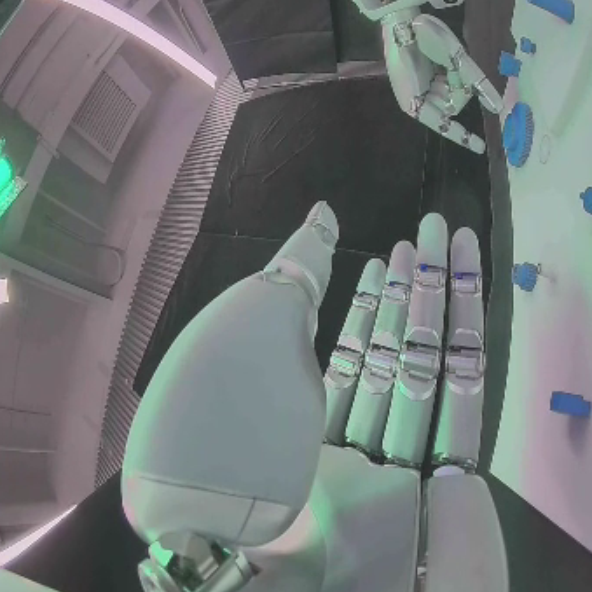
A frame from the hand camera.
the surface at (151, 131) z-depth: 5.6 feet
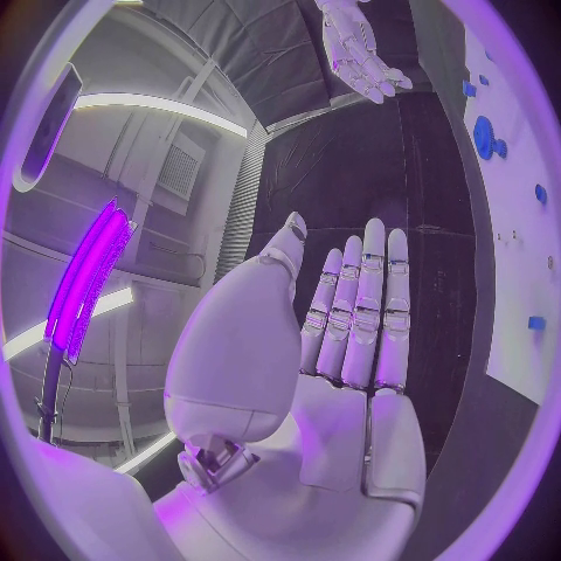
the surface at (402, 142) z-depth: 1.8 feet
